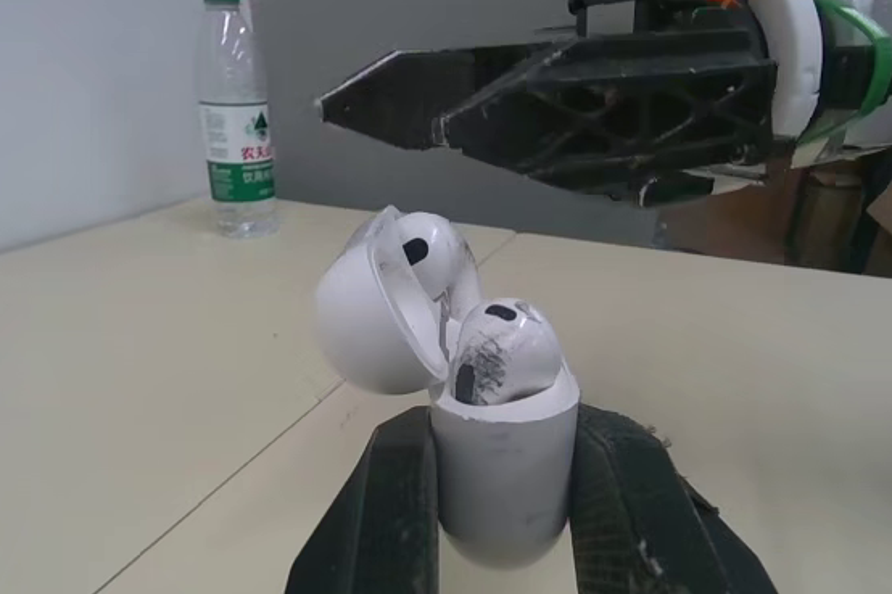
I'd like to know the width of the earbud @ x=507, y=359. Measure in cm. 1.3 cm
Tell me how far into the scene the earbud @ x=507, y=359 sits, measured from the camera. Measure in cm. 7.8 cm
